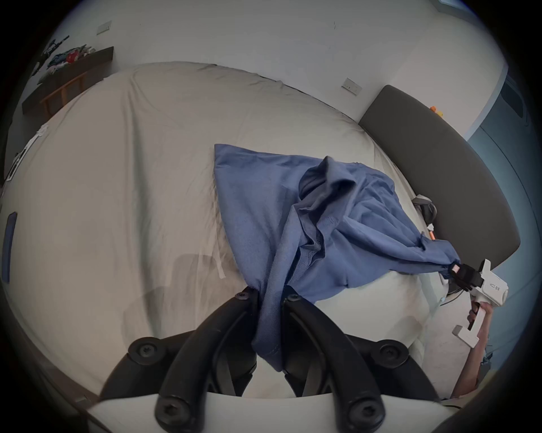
Of the spot at x=169, y=240 and the spot at x=222, y=172, which one is farther from the camera?
[A] the spot at x=222, y=172
[B] the spot at x=169, y=240
[A]
Guess how far the spot at x=352, y=93 is from the lens.
[A] 96.2 cm
[B] 12.6 cm
[C] 48.9 cm
[D] 24.9 cm
[A]
Find which of the spot at x=163, y=275 and the spot at x=187, y=134 lies farther from the camera.
[A] the spot at x=163, y=275
[B] the spot at x=187, y=134
[B]
In this picture, how far from the camera is the spot at x=338, y=143?
[A] 54.6 cm
[B] 30.9 cm
[C] 96.3 cm
[D] 17.5 cm
[A]
depth of the spot at x=148, y=259
[A] 9.9 cm
[B] 14.0 cm
[B]
